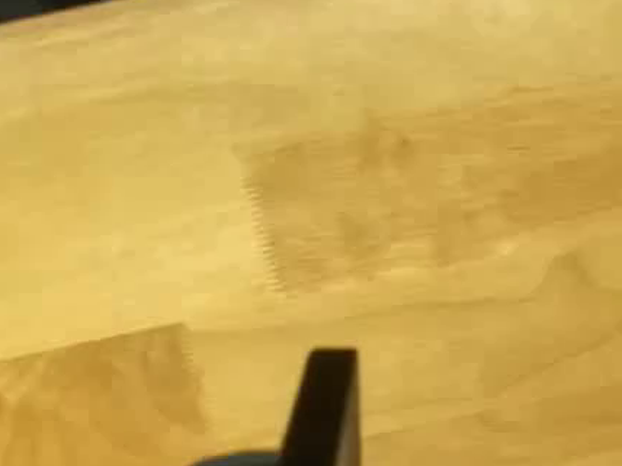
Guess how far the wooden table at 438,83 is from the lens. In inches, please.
18.7
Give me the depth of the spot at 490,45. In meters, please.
0.468
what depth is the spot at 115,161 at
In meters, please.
0.499
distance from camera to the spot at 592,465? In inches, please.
20.4
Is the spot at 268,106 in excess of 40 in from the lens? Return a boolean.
false
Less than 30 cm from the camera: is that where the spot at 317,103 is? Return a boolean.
false
